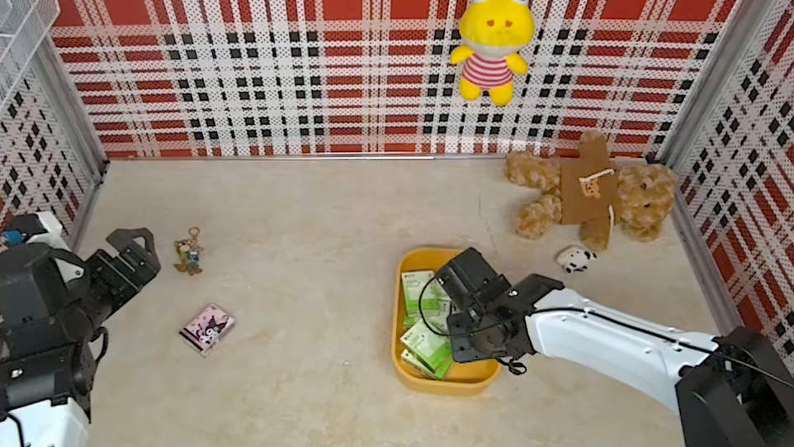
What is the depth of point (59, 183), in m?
1.153
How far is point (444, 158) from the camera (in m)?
1.280
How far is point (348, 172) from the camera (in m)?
1.245
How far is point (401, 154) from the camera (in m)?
1.315
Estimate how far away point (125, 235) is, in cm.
69.2
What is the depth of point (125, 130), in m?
1.234
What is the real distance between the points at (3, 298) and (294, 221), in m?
0.648
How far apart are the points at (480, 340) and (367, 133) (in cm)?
62.9
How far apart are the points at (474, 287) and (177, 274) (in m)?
0.575
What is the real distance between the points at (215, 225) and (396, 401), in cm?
47.5
